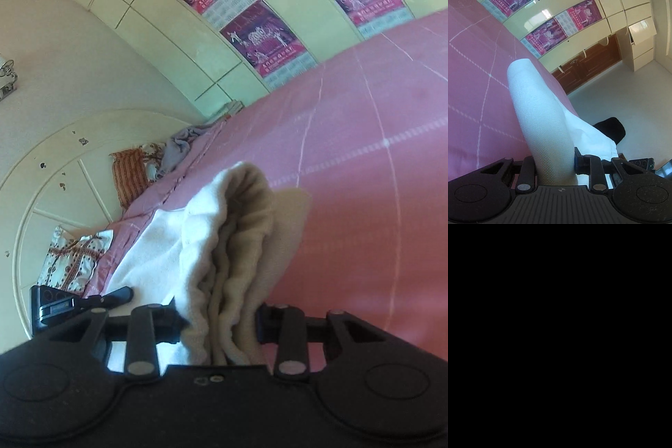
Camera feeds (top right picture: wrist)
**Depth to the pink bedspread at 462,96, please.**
20.9 cm or so.

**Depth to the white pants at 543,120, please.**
10.9 cm or so.

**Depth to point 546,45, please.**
157.7 cm or so.

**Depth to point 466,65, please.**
25.2 cm or so.

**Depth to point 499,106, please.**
31.1 cm or so.

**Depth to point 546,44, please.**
156.6 cm or so.

